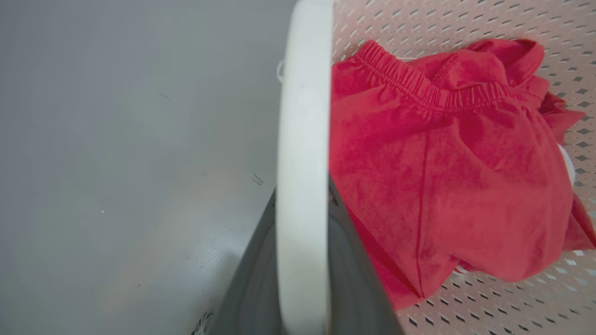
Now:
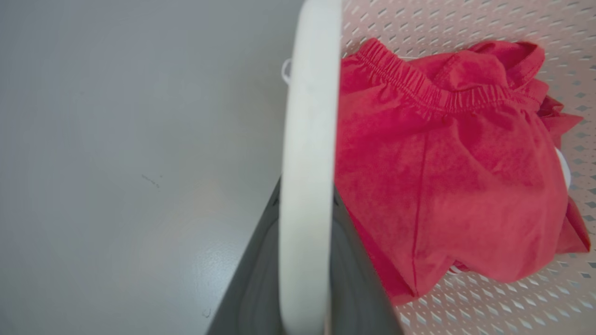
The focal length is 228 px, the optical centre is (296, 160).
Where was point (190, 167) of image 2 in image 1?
[194, 111]
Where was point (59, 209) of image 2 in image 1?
[125, 139]
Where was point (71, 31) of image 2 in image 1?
[127, 47]
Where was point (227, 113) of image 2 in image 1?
[210, 81]
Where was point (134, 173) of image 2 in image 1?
[165, 116]
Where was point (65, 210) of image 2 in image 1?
[129, 140]
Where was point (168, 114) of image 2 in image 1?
[180, 84]
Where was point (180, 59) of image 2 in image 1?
[184, 56]
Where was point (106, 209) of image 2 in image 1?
[151, 137]
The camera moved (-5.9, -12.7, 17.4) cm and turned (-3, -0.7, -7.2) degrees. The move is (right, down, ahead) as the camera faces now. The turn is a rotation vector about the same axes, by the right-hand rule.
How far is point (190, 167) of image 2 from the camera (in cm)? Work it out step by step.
Same point in image 1: (194, 111)
Lens distortion: small
Without the rotation = (194, 111) rotated by (3, 0.7, 7.2) degrees = (204, 86)
Parallax in y = 86 − 167 = -81 px
Pixels from centre = 86 − 160 = -74 px
Depth = (focal length × move down − pixels from centre × move ahead) ÷ parallax = (228 × (-12.7) − (-74) × 17.4) ÷ (-81) = (-2895.6 − (-1287.6)) ÷ (-81) = -1608 ÷ (-81) = 19.9 cm
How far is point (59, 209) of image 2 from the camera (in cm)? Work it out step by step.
Same point in image 1: (125, 139)
Lens distortion: too large to triangulate
Estimated depth ≈ 18.4 cm
